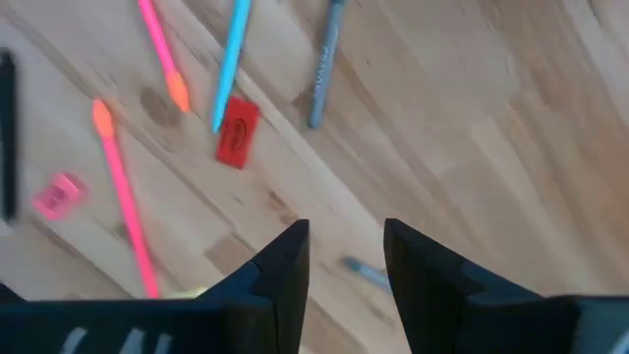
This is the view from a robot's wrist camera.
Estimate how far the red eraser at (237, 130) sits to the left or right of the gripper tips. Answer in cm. Probably 6.8 centimeters left.
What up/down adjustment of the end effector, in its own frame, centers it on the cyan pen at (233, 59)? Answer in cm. Shift 5.5 centimeters up.
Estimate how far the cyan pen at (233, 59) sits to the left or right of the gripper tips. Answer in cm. Probably 6.6 centimeters left.
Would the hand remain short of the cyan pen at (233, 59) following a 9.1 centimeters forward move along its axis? Yes
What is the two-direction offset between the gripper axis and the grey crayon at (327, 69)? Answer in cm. It's 0.6 centimeters left and 4.9 centimeters up.
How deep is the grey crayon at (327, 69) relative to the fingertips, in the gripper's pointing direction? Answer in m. 0.115 meters more.
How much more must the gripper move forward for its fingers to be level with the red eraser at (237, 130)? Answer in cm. Still 12.0 centimeters.
